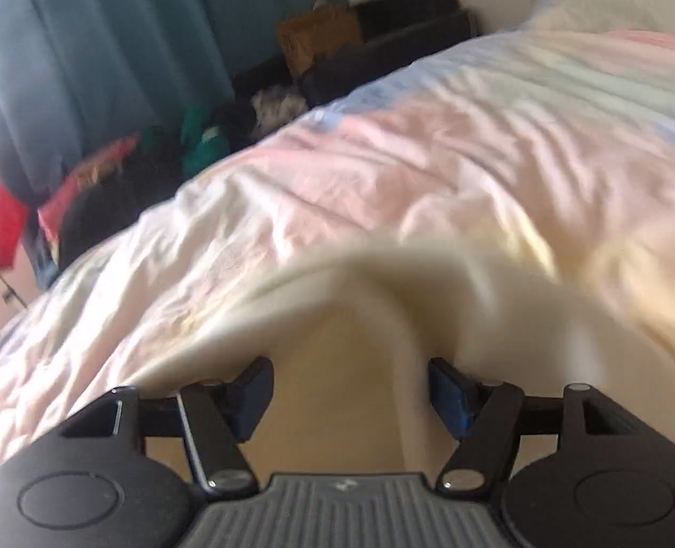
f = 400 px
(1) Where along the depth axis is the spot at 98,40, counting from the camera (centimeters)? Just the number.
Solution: 103.4
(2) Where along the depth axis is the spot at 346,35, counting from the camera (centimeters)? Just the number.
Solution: 125.1
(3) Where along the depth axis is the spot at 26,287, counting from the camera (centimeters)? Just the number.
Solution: 102.2
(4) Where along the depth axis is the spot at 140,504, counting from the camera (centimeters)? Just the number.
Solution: 4.7
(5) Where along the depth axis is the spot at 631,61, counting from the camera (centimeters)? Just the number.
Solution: 40.3
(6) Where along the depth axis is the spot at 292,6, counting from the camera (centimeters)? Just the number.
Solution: 137.1
